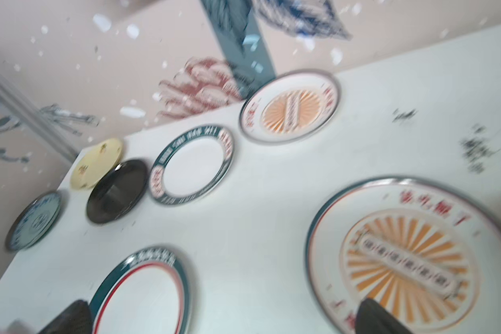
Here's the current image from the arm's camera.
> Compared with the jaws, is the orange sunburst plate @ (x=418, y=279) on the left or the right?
right
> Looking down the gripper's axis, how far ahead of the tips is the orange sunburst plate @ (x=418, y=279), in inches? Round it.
5 in
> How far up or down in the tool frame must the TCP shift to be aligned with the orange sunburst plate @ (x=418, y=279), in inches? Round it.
down by 5 in
